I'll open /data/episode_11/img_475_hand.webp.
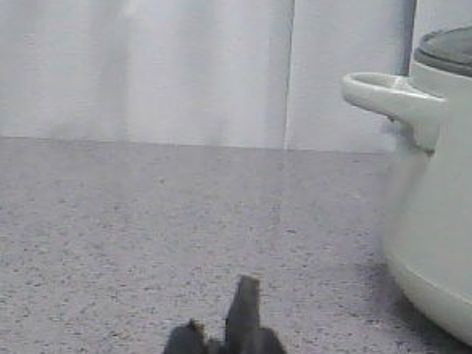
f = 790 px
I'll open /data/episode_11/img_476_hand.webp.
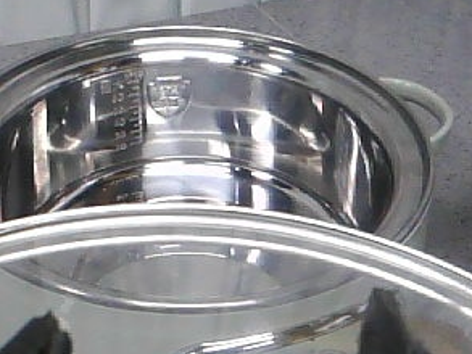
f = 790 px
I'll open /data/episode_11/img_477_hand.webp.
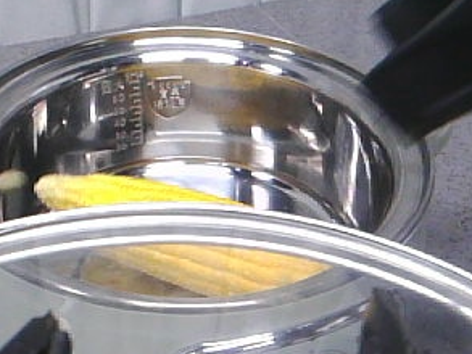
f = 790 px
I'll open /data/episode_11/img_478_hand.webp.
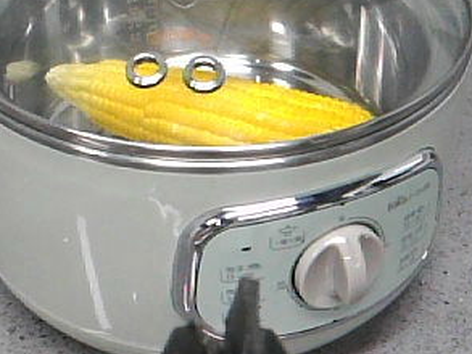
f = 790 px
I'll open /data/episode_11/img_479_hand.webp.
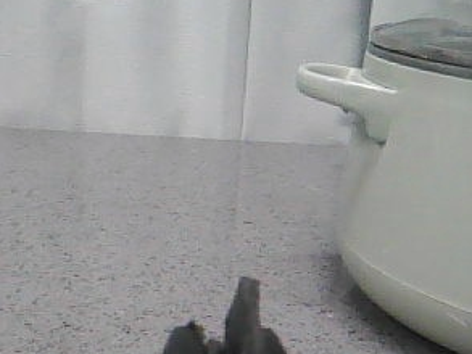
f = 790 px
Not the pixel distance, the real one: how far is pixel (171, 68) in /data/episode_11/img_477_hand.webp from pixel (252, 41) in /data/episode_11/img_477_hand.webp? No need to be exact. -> As the crow flies, pixel (171, 68) in /data/episode_11/img_477_hand.webp to pixel (252, 41) in /data/episode_11/img_477_hand.webp is 5 cm.
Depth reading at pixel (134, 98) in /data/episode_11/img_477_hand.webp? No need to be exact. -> The camera depth at pixel (134, 98) in /data/episode_11/img_477_hand.webp is 47 cm.
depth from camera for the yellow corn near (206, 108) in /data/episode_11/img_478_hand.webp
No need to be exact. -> Along the camera's viewing axis, the yellow corn near (206, 108) in /data/episode_11/img_478_hand.webp is 38 cm out.
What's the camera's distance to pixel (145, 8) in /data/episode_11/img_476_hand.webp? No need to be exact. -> The estimated depth of pixel (145, 8) in /data/episode_11/img_476_hand.webp from the camera is 80 cm.
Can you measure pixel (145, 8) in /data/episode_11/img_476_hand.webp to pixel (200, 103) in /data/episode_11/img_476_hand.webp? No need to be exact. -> Measured point to point, pixel (145, 8) in /data/episode_11/img_476_hand.webp and pixel (200, 103) in /data/episode_11/img_476_hand.webp are 34 cm apart.
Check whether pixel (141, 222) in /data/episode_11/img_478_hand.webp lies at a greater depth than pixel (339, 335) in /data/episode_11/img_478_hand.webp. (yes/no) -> no
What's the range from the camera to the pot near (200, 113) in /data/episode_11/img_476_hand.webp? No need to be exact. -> Relative to the camera, the pot near (200, 113) in /data/episode_11/img_476_hand.webp sits at a depth of 49 cm.
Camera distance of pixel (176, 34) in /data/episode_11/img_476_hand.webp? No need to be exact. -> From where the picture was taken, pixel (176, 34) in /data/episode_11/img_476_hand.webp is about 47 cm away.
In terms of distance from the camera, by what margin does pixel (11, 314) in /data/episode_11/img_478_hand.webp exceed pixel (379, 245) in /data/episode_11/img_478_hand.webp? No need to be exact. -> The extra depth of pixel (11, 314) in /data/episode_11/img_478_hand.webp over pixel (379, 245) in /data/episode_11/img_478_hand.webp is 9 cm.
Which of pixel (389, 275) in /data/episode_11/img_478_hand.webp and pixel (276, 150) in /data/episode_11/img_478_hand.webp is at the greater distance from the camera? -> Comparing pixel (276, 150) in /data/episode_11/img_478_hand.webp and pixel (389, 275) in /data/episode_11/img_478_hand.webp, the more distant object is pixel (389, 275) in /data/episode_11/img_478_hand.webp.
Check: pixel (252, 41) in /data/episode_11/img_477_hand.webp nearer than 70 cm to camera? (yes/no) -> yes
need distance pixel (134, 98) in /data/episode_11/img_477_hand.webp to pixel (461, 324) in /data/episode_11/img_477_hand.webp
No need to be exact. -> In the real scene, pixel (134, 98) in /data/episode_11/img_477_hand.webp and pixel (461, 324) in /data/episode_11/img_477_hand.webp are separated by 31 cm, point to point.
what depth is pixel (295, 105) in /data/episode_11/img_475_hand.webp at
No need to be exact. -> The estimated depth of pixel (295, 105) in /data/episode_11/img_475_hand.webp from the camera is 78 cm.
